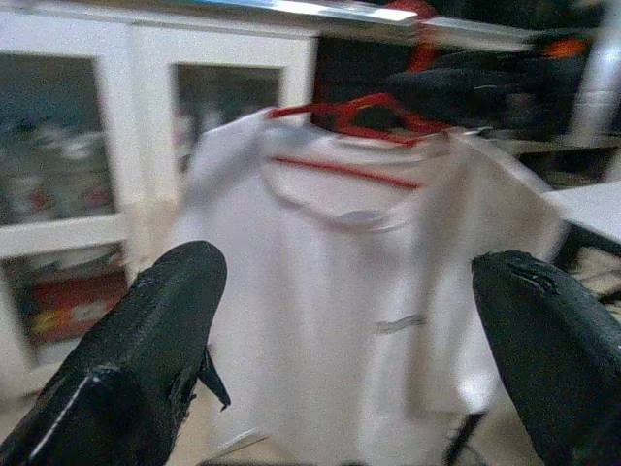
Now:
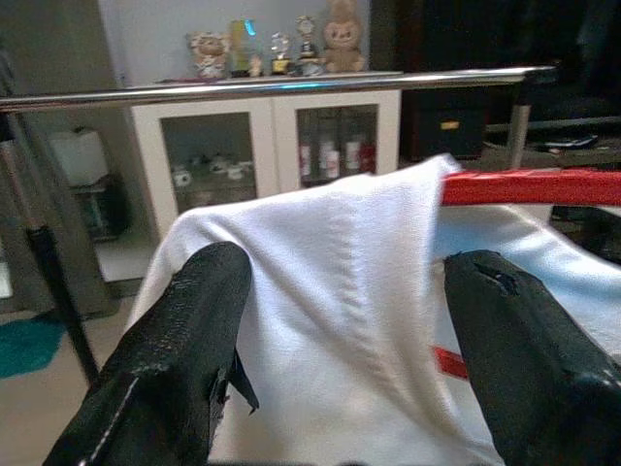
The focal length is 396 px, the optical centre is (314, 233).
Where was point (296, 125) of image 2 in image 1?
[169, 82]
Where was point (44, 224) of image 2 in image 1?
out of view
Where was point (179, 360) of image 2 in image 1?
on the gripper
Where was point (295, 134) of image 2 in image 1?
[168, 94]
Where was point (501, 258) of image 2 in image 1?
on the gripper
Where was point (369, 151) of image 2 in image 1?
hidden
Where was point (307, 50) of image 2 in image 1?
out of view
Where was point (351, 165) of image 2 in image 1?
hidden
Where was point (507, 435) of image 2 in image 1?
on the gripper
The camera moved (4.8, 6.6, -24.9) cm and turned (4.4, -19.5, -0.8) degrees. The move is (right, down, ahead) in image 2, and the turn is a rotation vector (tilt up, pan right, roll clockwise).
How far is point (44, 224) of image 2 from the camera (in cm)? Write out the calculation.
Match in image 1: out of view, so can't triangulate
Depth ≈ 56.5 cm
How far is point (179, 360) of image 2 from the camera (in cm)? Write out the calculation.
Match in image 1: it moves with the camera, so can't triangulate
Depth ≈ 6.0 cm
